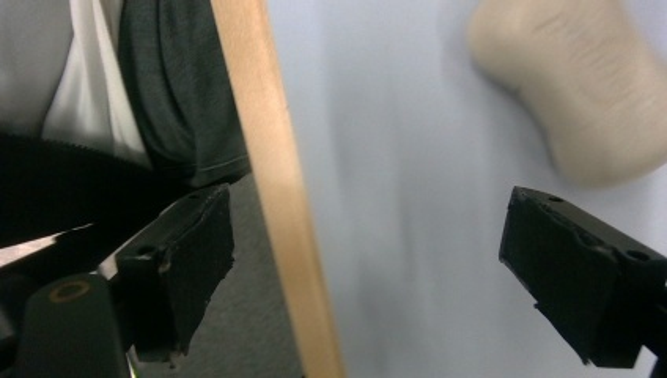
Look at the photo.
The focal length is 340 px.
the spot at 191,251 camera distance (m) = 0.06
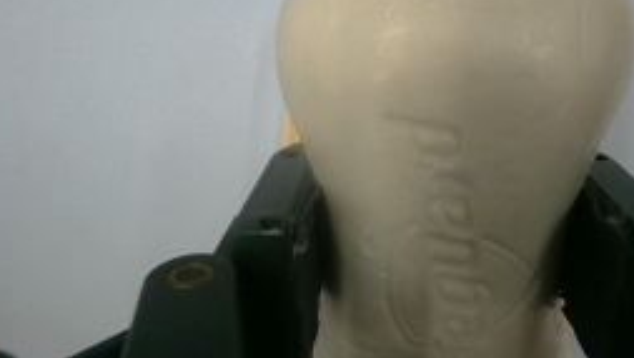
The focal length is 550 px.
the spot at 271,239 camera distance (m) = 0.07
